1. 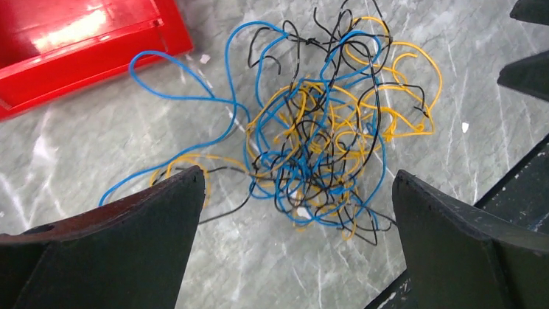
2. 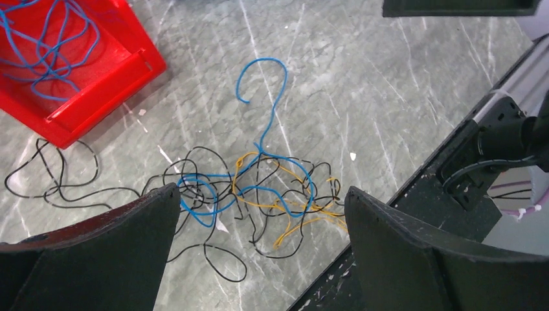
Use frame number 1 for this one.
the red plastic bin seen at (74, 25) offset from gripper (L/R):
151 millimeters to the left
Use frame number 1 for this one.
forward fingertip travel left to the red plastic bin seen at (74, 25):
104 millimeters
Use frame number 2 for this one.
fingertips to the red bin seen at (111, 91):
183 millimeters
